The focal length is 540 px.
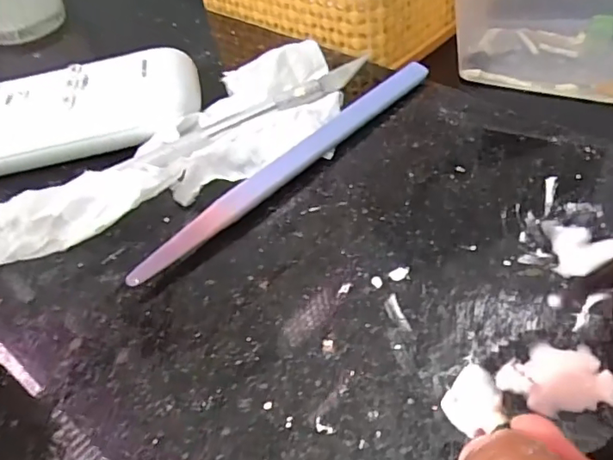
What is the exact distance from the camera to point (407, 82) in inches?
8.44

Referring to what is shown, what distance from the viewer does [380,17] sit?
0.24 m

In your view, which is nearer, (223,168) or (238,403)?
(238,403)

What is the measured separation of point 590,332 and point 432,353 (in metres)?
0.04

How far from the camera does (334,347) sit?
137mm

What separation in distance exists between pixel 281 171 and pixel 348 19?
0.323 ft

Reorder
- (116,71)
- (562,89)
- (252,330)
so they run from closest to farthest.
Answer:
(252,330)
(116,71)
(562,89)

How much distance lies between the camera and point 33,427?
13.1 centimetres

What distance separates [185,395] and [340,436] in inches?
1.54

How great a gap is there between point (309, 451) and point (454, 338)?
4.5 cm

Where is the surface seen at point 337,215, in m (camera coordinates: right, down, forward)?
(0.010, -0.004, 0.171)

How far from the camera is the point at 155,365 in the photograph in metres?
0.14

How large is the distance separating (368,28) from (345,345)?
6.22 inches

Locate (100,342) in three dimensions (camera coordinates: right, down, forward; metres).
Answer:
(-0.056, 0.030, 0.147)

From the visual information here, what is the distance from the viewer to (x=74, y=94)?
0.20 meters

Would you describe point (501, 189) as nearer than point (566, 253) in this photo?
No

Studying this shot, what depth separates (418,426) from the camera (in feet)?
0.39

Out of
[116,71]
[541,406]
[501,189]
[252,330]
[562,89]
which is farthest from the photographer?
[562,89]

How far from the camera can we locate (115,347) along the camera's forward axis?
0.14 metres

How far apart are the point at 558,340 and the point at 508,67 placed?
16.6 cm

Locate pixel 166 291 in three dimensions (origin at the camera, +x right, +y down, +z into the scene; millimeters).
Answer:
(-40, 18, 156)

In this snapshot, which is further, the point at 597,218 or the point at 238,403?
the point at 597,218

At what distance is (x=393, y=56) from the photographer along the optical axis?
10.09 inches
